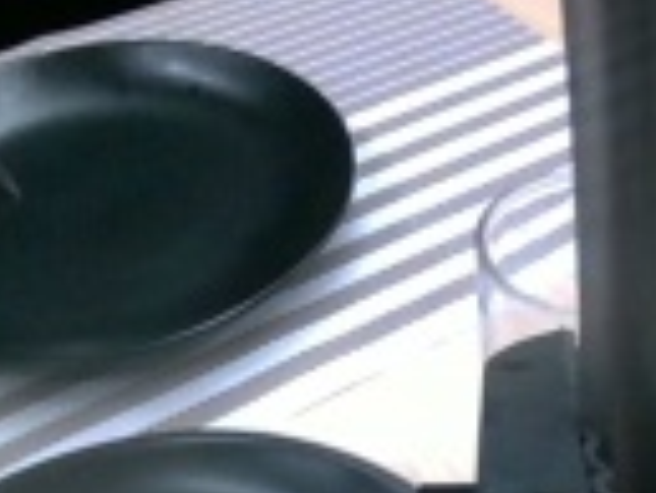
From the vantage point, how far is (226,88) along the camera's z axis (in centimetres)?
54.1

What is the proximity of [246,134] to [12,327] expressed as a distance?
142 millimetres

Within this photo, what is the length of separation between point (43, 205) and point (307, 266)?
119mm

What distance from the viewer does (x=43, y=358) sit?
0.411 meters

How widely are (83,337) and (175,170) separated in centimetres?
10.8

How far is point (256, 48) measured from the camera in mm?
604

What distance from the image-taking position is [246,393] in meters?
0.419

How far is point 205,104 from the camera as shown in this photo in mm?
543

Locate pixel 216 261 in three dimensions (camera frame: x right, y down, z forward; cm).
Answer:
(-4.3, 0.7, 46.5)

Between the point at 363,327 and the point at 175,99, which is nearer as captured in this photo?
the point at 363,327

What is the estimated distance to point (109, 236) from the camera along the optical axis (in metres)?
0.485

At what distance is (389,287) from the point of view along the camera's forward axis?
45.5cm

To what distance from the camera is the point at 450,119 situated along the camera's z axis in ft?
1.771

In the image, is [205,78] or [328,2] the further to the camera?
[328,2]

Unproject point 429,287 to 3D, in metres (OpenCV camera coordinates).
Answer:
(0.042, 0.017, 0.452)

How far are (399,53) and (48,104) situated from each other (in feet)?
0.565

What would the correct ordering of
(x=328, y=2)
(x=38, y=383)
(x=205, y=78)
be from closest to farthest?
(x=38, y=383)
(x=205, y=78)
(x=328, y=2)
